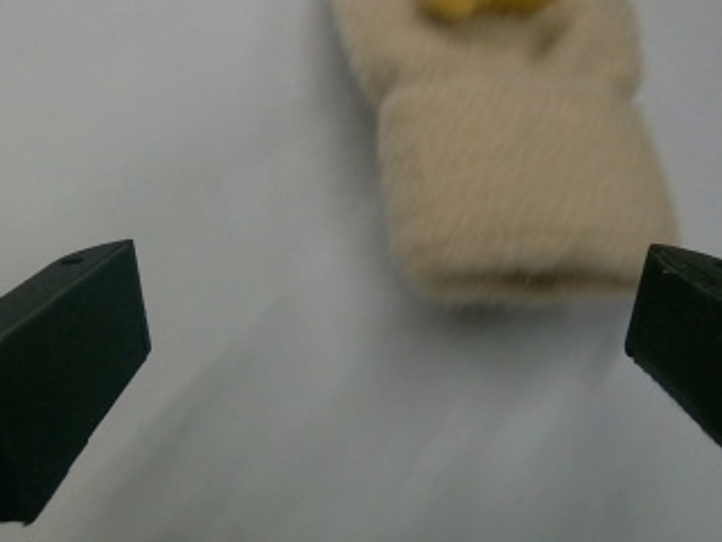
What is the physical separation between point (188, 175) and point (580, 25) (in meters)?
0.120

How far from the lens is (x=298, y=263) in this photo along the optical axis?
0.143 metres

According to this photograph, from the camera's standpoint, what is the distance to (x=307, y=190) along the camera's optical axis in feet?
0.506

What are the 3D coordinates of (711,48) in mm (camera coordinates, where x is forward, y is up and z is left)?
(199, 91, -143)

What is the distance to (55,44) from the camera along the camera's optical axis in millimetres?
168

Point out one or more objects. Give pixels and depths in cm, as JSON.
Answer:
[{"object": "cuff", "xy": [524, 193], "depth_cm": 11.0}]

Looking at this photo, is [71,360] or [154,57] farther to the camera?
[154,57]

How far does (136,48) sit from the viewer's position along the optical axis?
0.171 meters

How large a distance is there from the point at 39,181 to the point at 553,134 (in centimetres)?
14.6

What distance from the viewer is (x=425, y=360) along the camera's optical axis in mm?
134

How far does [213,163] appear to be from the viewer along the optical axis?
6.08 inches

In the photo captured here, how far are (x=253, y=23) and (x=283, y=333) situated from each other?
0.121m

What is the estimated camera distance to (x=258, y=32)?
180 millimetres

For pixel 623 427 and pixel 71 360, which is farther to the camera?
pixel 623 427

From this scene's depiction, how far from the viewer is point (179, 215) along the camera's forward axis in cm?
14.6

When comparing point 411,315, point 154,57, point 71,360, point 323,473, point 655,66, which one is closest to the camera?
point 71,360

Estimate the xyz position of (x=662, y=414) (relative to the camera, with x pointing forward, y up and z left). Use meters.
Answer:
(0.134, -0.039, -0.082)

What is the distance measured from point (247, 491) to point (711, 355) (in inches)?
3.88
